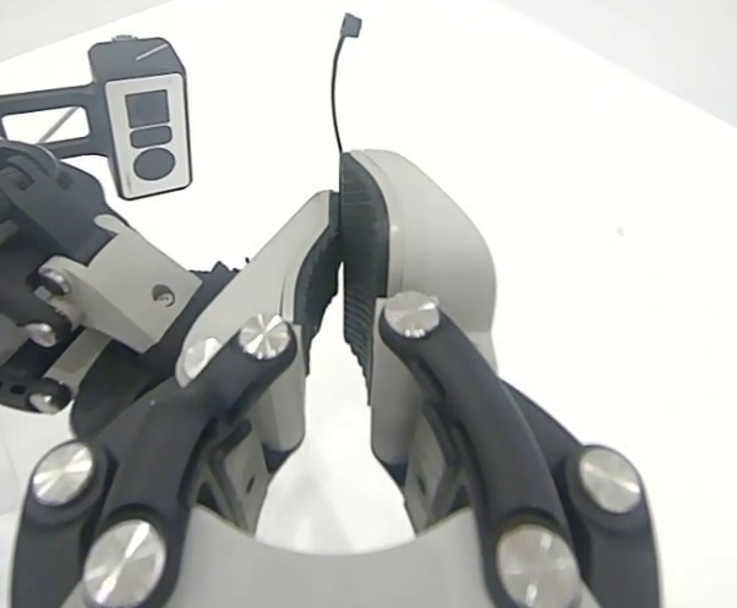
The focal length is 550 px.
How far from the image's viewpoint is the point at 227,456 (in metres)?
0.083

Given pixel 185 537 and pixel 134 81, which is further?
pixel 134 81

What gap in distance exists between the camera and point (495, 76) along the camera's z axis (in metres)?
0.506

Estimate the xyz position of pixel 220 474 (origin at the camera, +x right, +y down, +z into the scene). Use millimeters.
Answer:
(-21, 22, 82)

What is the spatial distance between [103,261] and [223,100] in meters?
0.378

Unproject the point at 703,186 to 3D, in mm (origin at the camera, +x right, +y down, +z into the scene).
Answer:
(268, -98, 440)

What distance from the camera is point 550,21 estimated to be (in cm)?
169.8

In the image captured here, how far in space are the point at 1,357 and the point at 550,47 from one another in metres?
0.547

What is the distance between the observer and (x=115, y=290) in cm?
15.1

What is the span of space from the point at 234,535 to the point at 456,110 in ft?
1.544

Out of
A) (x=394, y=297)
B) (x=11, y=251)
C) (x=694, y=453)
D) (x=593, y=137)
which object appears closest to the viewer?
(x=394, y=297)

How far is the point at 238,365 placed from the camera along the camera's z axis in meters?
0.084

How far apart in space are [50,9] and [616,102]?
196.2 cm

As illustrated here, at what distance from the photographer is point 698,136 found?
18.32 inches

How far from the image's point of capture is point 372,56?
51.9 centimetres

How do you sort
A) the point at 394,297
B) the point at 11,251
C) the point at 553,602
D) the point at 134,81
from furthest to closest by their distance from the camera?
the point at 134,81
the point at 11,251
the point at 394,297
the point at 553,602

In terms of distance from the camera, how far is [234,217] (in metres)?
0.415

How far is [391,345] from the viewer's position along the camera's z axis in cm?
8.8

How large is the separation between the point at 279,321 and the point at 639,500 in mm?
53

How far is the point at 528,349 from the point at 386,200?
0.291 metres

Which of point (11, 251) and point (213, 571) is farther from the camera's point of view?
point (11, 251)

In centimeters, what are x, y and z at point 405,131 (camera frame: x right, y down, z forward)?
(3.3, -15.6, 46.7)

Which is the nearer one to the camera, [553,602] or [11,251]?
[553,602]
